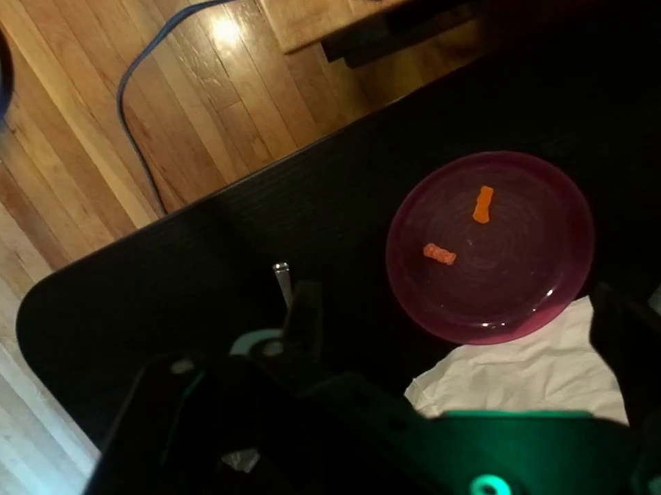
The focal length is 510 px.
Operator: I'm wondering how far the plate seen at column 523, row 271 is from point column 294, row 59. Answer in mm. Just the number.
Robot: 834
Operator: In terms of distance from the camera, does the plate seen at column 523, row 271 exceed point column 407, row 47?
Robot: no
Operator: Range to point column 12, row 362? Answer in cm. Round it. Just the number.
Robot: 145
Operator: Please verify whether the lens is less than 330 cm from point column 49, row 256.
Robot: yes
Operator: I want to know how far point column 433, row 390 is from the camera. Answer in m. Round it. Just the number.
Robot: 0.51
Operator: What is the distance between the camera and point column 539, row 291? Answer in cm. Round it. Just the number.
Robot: 47
